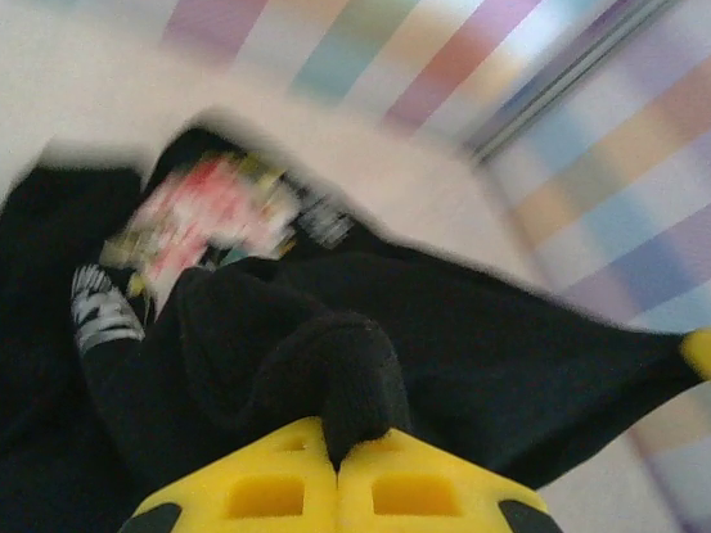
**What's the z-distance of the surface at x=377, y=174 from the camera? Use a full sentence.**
From the viewpoint of this photo, the surface at x=377, y=174 is 0.652 meters away.

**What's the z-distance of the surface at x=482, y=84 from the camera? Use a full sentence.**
From the viewpoint of this photo, the surface at x=482, y=84 is 0.797 meters away.

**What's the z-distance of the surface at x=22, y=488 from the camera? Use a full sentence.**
From the viewpoint of this photo, the surface at x=22, y=488 is 0.228 meters away.

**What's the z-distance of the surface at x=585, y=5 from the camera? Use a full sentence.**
From the viewpoint of this photo, the surface at x=585, y=5 is 0.730 meters away.

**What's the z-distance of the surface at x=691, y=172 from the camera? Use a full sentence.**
From the viewpoint of this photo, the surface at x=691, y=172 is 0.718 meters away.

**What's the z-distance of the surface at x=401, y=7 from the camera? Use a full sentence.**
From the viewpoint of this photo, the surface at x=401, y=7 is 0.615 meters away.

